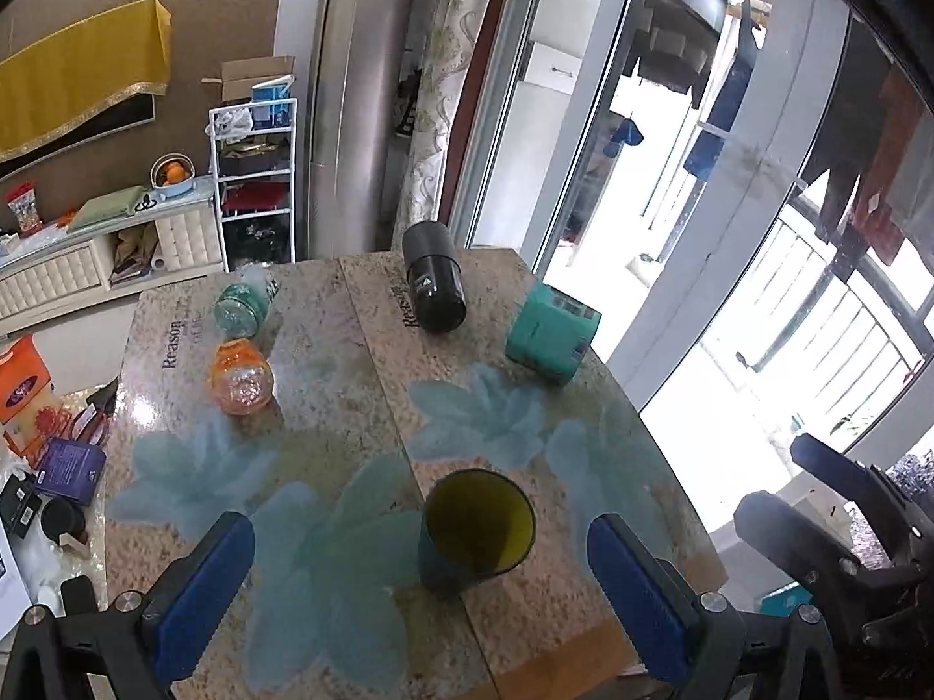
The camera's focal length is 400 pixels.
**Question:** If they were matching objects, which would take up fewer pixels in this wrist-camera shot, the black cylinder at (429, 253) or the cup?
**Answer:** the black cylinder

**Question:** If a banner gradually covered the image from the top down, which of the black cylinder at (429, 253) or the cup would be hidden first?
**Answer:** the black cylinder

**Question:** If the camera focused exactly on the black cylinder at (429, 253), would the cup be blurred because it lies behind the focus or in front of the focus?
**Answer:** in front of the focus

